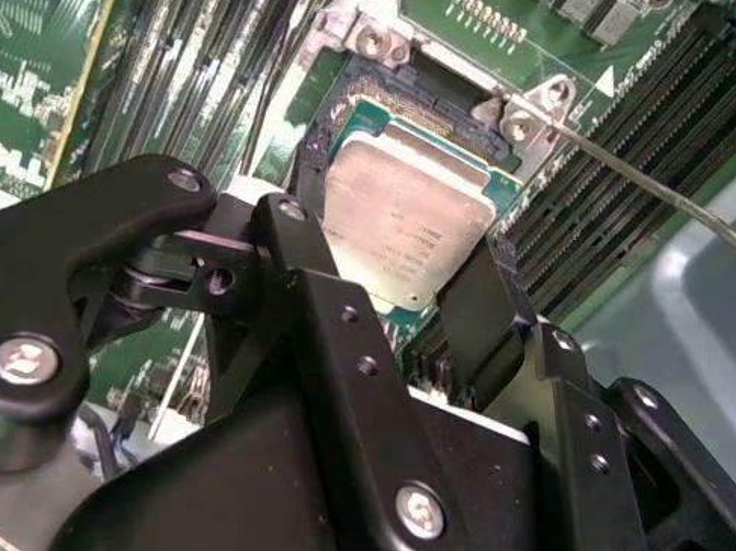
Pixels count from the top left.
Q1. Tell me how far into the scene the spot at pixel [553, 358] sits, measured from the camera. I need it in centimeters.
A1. 11.8

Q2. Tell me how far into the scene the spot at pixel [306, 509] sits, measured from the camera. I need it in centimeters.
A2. 6.6

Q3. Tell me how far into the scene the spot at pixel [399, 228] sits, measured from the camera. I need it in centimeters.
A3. 14.9

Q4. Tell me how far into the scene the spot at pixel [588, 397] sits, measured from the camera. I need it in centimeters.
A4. 10.5

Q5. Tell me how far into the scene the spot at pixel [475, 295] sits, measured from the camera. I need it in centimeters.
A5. 14.8

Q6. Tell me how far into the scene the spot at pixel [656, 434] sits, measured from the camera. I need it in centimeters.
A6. 10.9

